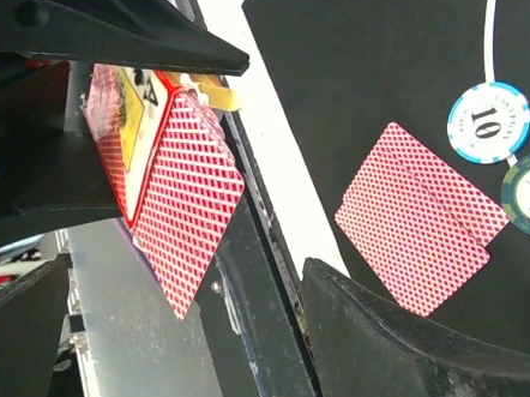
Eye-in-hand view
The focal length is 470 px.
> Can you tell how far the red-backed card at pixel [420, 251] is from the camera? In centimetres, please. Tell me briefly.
Estimated at 27 centimeters.
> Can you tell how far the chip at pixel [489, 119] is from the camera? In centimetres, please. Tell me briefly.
Estimated at 23 centimeters.
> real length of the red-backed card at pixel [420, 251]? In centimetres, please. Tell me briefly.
Estimated 9 centimeters.
